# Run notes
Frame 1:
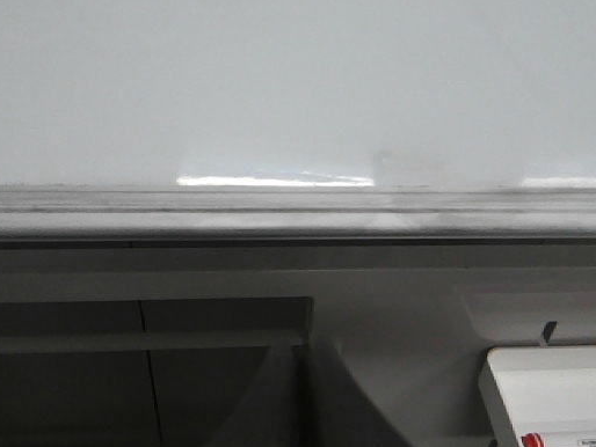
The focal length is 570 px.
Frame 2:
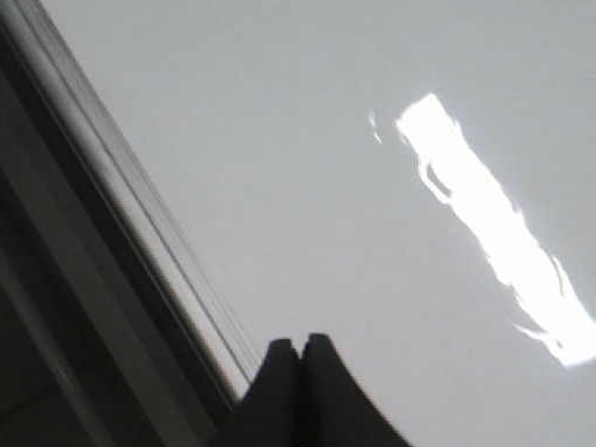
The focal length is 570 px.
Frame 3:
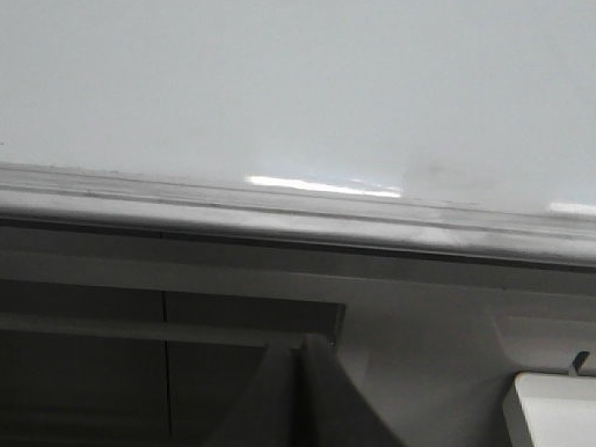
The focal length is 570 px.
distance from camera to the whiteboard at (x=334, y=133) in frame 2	293 mm
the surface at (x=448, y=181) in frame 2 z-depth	298 mm
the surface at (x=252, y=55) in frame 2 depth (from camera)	295 mm
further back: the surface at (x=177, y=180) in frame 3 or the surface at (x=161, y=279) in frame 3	The surface at (x=161, y=279) in frame 3
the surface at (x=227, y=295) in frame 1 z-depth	297 mm
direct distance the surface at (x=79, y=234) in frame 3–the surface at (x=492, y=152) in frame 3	174 mm
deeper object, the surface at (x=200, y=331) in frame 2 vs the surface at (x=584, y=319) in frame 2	The surface at (x=584, y=319) in frame 2
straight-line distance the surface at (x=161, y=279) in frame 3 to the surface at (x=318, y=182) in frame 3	94 mm
